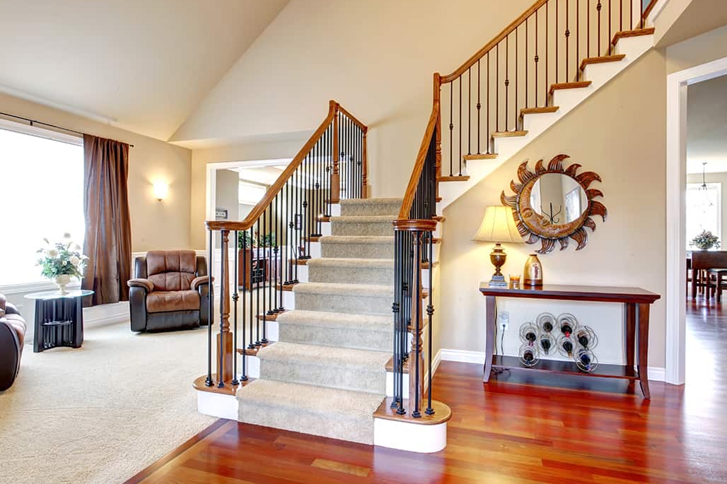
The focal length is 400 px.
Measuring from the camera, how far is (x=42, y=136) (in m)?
4.59

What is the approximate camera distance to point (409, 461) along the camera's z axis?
2078mm

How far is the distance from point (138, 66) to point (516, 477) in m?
5.50

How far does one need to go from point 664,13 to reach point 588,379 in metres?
2.83

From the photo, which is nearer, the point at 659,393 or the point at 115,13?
the point at 659,393

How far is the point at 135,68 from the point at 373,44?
2.88m

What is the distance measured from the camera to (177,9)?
4.50 m

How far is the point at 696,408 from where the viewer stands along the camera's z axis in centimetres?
272

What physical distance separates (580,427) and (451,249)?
1.76m

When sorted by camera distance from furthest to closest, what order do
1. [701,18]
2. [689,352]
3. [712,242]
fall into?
[712,242]
[689,352]
[701,18]

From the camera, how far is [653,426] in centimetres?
247

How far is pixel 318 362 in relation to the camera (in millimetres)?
2582

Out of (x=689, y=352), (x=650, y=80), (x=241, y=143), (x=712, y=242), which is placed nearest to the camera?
(x=650, y=80)

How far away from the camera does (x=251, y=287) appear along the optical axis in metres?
2.69

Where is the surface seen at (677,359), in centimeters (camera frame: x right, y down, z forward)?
(243, 91, 315)

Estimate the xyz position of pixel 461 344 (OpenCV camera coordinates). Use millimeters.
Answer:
(911, 954, 3775)

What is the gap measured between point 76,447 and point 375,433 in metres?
1.61

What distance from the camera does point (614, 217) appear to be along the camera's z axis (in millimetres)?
3352

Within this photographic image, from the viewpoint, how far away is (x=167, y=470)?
198 centimetres

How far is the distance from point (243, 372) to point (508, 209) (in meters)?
2.42

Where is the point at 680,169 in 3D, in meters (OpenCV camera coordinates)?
(2.44, -0.56, 3.12)

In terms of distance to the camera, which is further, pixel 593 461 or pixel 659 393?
pixel 659 393
